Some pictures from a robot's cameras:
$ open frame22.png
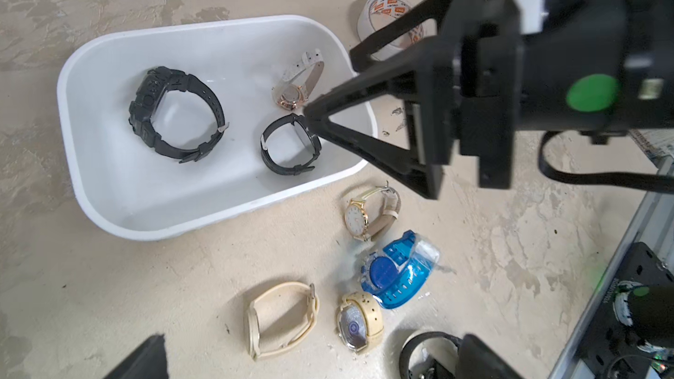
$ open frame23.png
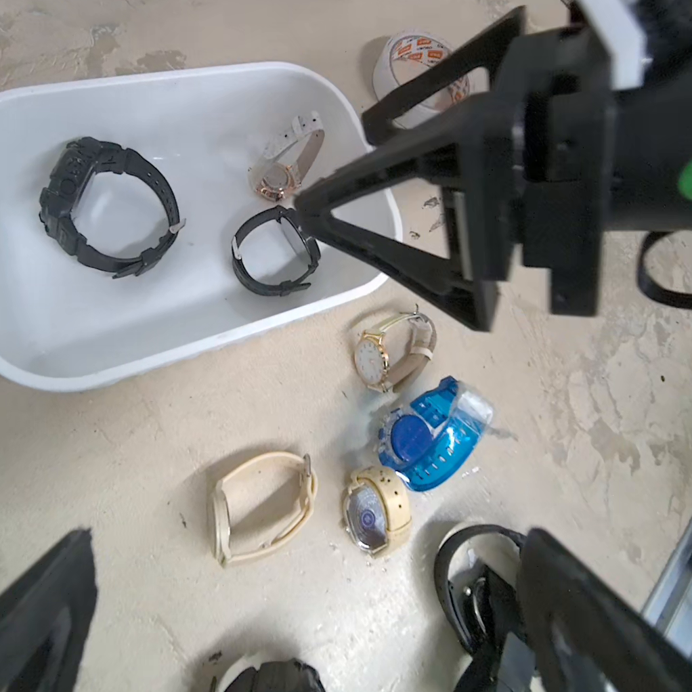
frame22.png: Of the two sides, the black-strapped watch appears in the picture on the left.
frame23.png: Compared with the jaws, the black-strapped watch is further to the left in the image.
